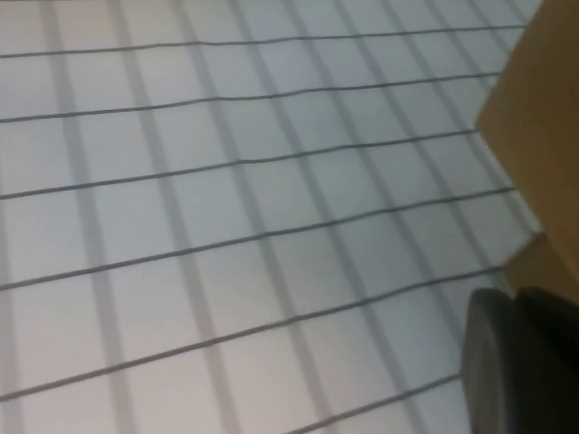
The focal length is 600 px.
Q1. How far from the camera would you say the point at (17,263) is? Answer in cm.
A1. 26.6

Q2. Quick one: the point at (136,143) or the point at (497,313), which is farther out from the camera?
A2. point at (136,143)

Q3. Say the depth of the point at (360,329). Answer in cm.
A3. 28.8

Q4. Can you tell how far the point at (282,415) is from the camera? Answer in cm.
A4. 25.5

Q5. Let me know the depth of the point at (316,1). Answer in cm.
A5. 43.4

Q6. What distance is there between the point at (360,329) and the point at (316,1)? Answer in cm.
A6. 25.5

Q7. Say the depth of the point at (454,383). Answer in cm.
A7. 28.7

